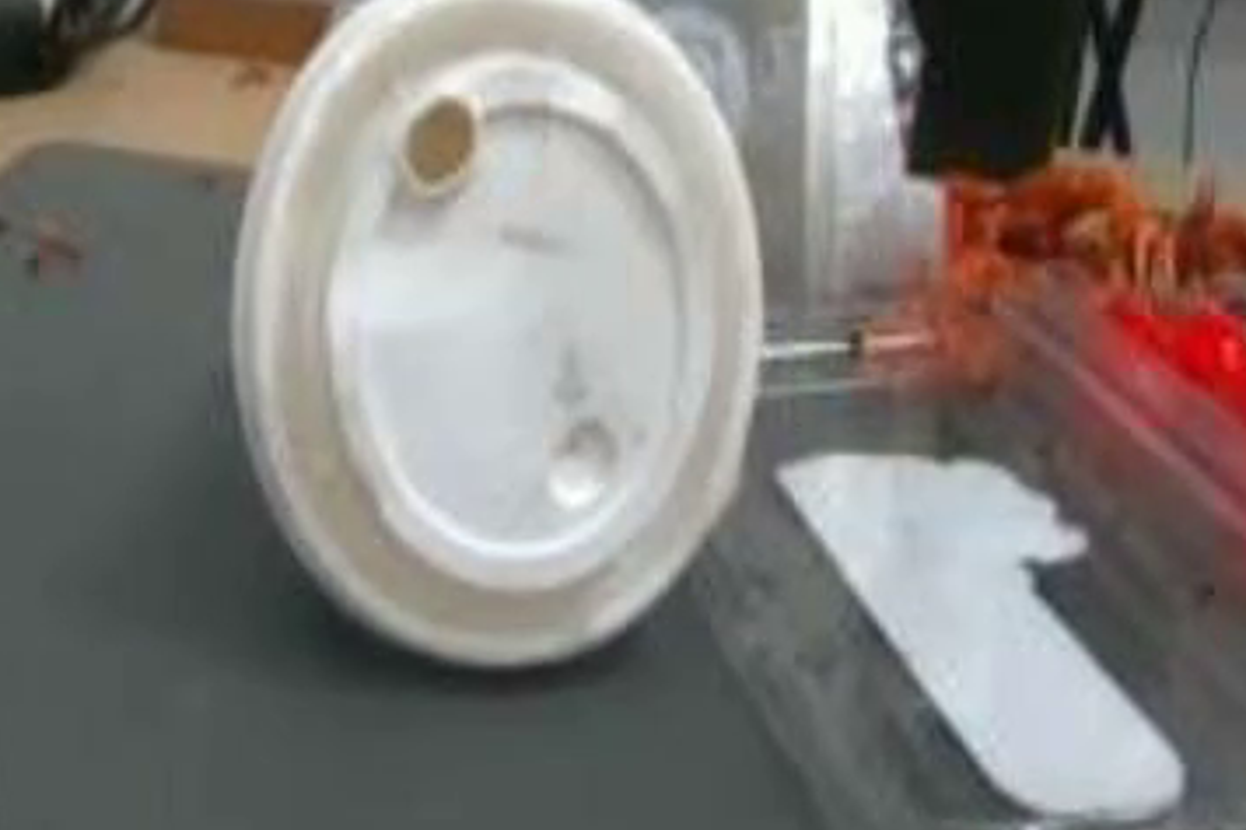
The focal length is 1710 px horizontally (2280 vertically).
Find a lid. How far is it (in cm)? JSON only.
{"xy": [502, 285], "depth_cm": 27.6}
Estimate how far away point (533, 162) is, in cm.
27.5
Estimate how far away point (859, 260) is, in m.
0.429
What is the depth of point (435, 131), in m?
0.270
